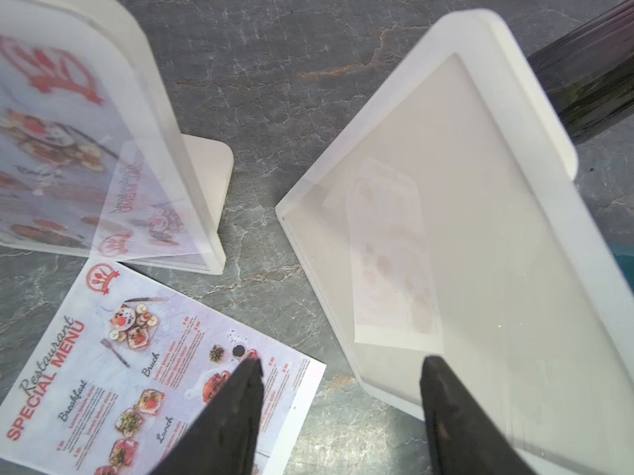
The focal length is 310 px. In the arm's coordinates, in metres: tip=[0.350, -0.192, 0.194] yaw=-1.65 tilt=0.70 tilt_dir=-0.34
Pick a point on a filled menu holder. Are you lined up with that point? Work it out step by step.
Filled menu holder: at (13, 123)
Going straight down, the gripper lands at: (292, 308)
Gap right in the image ≈ -0.106 m
Gap up in the image ≈ 0.075 m
Image right, in the arm's axes = (cos(yaw), sin(yaw)) = (cos(-1.65), sin(-1.65)) = (-0.079, -0.997)
Image up, in the arm's axes = (-sin(yaw), cos(yaw)) = (0.997, -0.079)
Move = gap right * image right + gap up * image up = -0.106 * (-0.079, -0.997) + 0.075 * (0.997, -0.079) = (0.083, 0.100) m
Target = tip + move = (0.350, -0.192) + (0.083, 0.100) = (0.433, -0.092) m
Length of the move = sqrt(0.083^2 + 0.100^2) = 0.130 m
Lined up (within 0.02 m)? 0.130 >= 0.02, so no
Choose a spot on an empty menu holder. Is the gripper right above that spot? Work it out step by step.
Empty menu holder: at (462, 217)
Going straight down, the gripper lands at: (292, 308)
Gap right in the image ≈ 0.051 m
Gap up in the image ≈ 0.049 m
Image right, in the arm's axes = (cos(yaw), sin(yaw)) = (cos(-1.65), sin(-1.65)) = (-0.079, -0.997)
Image up, in the arm's axes = (-sin(yaw), cos(yaw)) = (0.997, -0.079)
Move = gap right * image right + gap up * image up = 0.051 * (-0.079, -0.997) + 0.049 * (0.997, -0.079) = (0.045, -0.055) m
Target = tip + move = (0.350, -0.192) + (0.045, -0.055) = (0.395, -0.247) m
Length of the move = sqrt(0.045^2 + (-0.055)^2) = 0.071 m
Lined up (within 0.02 m)? 0.071 >= 0.02, so no
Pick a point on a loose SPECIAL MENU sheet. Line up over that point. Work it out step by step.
Loose SPECIAL MENU sheet: at (121, 360)
Going straight down, the gripper lands at: (292, 308)
Gap right in the image ≈ -0.131 m
Gap up in the image ≈ -0.033 m
Image right, in the arm's axes = (cos(yaw), sin(yaw)) = (cos(-1.65), sin(-1.65)) = (-0.079, -0.997)
Image up, in the arm's axes = (-sin(yaw), cos(yaw)) = (0.997, -0.079)
Move = gap right * image right + gap up * image up = -0.131 * (-0.079, -0.997) + (-0.033) * (0.997, -0.079) = (-0.023, 0.133) m
Target = tip + move = (0.350, -0.192) + (-0.023, 0.133) = (0.327, -0.059) m
Length of the move = sqrt((-0.023)^2 + 0.133^2) = 0.135 m
Lined up to begin with (within 0.02 m)? 0.135 >= 0.02, so no
